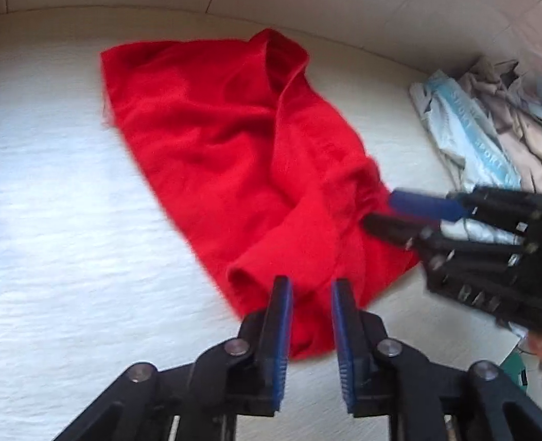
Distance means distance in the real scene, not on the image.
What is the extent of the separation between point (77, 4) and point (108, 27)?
5.2 centimetres

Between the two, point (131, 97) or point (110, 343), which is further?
point (131, 97)

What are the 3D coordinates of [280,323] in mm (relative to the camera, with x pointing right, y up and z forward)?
(2, -31, 94)

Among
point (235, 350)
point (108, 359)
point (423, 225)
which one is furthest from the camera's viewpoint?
point (423, 225)

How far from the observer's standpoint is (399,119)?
0.990 ft

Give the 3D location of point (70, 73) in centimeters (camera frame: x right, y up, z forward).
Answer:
(-13.8, 9.3, 16.4)

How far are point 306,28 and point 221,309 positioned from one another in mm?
271

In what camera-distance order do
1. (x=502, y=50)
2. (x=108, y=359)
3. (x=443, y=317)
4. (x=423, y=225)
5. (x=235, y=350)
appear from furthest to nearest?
(x=502, y=50)
(x=443, y=317)
(x=423, y=225)
(x=108, y=359)
(x=235, y=350)

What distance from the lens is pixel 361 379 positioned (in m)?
0.071

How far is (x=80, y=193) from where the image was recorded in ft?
0.482

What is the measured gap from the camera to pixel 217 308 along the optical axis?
0.159 m

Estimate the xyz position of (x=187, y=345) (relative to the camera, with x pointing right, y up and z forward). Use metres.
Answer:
(-0.043, -0.061, 0.146)

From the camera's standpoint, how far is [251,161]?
0.197 meters

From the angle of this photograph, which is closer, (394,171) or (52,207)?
(52,207)

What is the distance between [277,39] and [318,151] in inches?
4.65

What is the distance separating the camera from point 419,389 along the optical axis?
0.193ft

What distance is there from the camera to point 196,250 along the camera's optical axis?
0.166 metres

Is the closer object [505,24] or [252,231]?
[252,231]

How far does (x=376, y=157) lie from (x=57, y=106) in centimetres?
24.9

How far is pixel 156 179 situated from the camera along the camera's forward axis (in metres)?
0.169

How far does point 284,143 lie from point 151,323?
0.445 feet

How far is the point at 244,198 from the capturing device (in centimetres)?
18.8

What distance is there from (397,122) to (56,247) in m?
0.311
